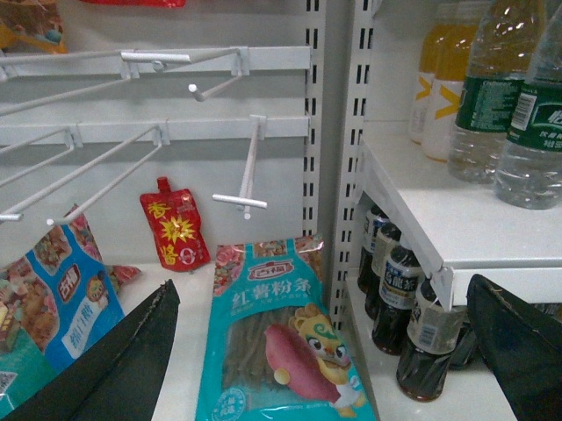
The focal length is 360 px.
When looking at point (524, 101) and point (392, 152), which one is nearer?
point (524, 101)

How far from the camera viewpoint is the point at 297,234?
67.5 cm

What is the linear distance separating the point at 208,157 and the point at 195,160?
0.022 m

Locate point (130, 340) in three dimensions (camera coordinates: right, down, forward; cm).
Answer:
(-3.4, 2.6, 7.4)

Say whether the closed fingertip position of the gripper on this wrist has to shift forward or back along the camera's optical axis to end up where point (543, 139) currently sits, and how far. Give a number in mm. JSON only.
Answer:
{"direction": "forward", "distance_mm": 216}

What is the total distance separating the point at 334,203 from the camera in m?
0.672

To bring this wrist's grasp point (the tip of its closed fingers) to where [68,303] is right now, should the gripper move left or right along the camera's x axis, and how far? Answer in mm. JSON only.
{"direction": "left", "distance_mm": 241}

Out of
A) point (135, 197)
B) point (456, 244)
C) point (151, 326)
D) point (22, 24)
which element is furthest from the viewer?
point (135, 197)

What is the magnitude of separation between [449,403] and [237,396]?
295 mm

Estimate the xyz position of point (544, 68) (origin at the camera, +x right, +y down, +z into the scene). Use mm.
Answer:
(221, -132, 301)

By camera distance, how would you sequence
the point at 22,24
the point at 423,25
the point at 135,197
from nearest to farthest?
the point at 22,24, the point at 423,25, the point at 135,197

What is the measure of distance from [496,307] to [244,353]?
0.413 meters

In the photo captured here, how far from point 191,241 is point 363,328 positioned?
13.34 inches

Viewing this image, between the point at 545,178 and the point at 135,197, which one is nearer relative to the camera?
the point at 545,178

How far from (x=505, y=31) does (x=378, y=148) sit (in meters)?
0.210

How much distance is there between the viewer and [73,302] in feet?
1.240

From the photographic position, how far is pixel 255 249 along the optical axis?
0.657 m

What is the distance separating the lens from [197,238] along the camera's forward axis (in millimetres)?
635

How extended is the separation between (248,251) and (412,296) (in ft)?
0.988

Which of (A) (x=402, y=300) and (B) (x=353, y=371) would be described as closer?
(B) (x=353, y=371)

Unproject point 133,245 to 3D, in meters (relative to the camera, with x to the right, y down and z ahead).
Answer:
(-0.290, 0.047, 0.654)

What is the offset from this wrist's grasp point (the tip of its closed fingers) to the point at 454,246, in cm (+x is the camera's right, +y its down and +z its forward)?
(13.1, 0.0, 19.6)

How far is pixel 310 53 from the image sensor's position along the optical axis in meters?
0.487

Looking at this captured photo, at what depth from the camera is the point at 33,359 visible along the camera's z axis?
1.050ft

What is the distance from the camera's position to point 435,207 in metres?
0.357

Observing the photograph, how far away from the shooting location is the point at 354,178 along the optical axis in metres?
0.619

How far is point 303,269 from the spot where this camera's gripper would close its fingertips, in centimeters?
48.6
